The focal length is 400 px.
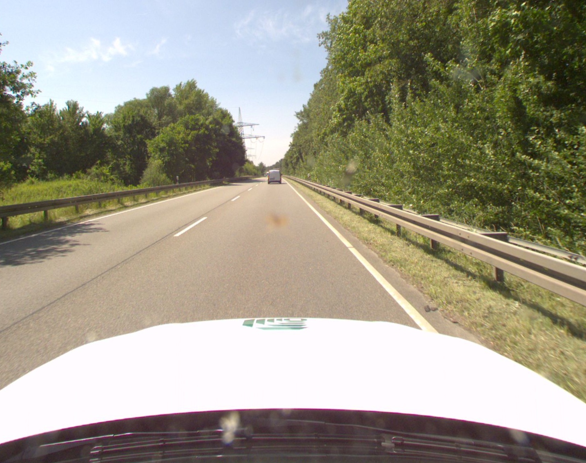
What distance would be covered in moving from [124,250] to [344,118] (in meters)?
19.6

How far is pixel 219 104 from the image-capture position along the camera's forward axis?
215 feet

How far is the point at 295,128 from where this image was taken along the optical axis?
70428 mm

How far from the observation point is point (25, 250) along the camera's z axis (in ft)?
26.0

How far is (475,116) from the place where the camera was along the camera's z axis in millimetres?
8824

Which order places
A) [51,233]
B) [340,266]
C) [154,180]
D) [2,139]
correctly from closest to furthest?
[340,266]
[51,233]
[2,139]
[154,180]

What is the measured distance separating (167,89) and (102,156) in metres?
16.2

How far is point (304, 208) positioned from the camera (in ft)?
53.0

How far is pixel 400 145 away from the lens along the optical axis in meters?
12.3

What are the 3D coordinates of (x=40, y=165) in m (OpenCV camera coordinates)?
(-35.02, -8.86, 52.12)

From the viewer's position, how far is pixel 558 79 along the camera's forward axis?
34.6 feet

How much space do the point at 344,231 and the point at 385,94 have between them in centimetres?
961

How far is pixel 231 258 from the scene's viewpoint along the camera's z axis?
7117mm

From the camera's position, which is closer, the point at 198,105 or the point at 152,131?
the point at 152,131

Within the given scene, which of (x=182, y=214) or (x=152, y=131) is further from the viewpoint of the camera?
(x=152, y=131)

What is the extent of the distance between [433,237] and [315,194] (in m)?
17.6

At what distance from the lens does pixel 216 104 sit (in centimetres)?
6564

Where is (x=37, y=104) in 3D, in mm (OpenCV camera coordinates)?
(-8587, -4142, 12299)

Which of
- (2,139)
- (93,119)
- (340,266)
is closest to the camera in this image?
(340,266)

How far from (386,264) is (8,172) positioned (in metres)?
53.0

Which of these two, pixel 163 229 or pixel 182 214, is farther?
pixel 182 214

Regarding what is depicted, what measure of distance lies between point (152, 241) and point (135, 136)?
52.7 metres

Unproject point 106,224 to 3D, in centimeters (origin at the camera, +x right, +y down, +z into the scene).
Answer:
(-575, -22, 1200)
